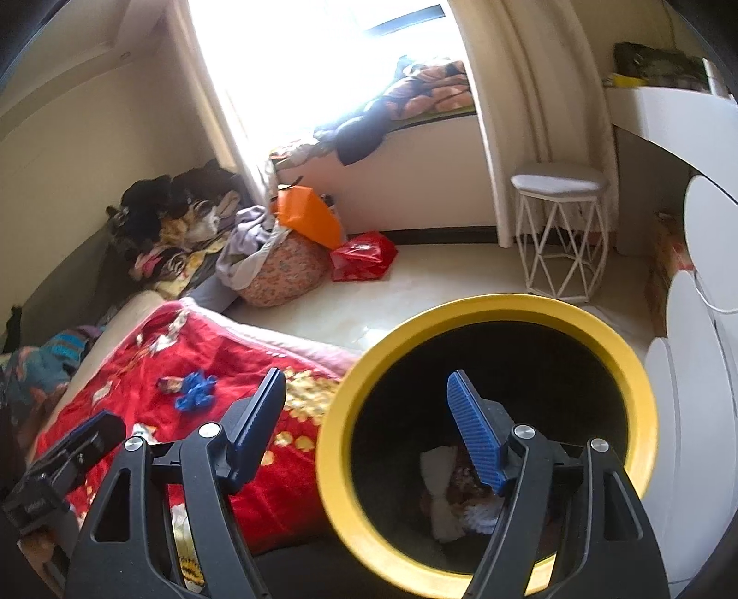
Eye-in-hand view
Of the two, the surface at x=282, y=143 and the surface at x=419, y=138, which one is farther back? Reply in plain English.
That's the surface at x=282, y=143.

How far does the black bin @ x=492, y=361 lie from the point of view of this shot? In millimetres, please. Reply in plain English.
Maybe 281 millimetres.

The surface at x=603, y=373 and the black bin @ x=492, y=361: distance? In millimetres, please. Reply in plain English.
126 millimetres or so.

